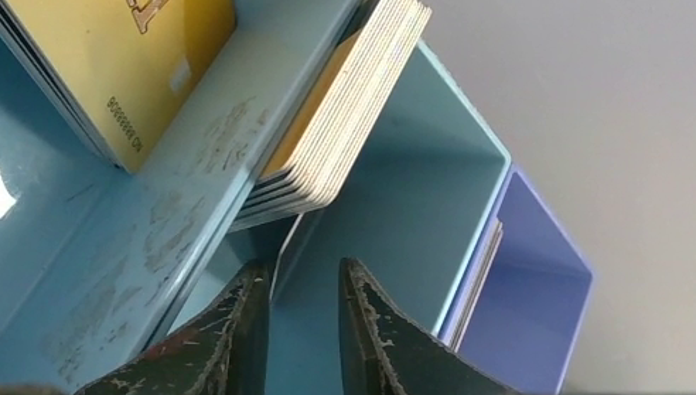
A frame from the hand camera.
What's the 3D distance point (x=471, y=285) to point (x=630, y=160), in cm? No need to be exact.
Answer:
Point (x=471, y=285) and point (x=630, y=160) are 13cm apart.
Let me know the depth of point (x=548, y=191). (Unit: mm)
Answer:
The z-distance from the camera to point (x=548, y=191) is 310mm.
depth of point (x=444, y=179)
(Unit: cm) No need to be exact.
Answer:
Point (x=444, y=179) appears at a camera distance of 20cm.
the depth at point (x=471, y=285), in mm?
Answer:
Point (x=471, y=285) is at a depth of 179mm.
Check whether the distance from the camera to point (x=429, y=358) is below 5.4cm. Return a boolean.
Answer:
False
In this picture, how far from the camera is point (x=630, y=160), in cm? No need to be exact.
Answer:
The camera is separated from point (x=630, y=160) by 27cm.
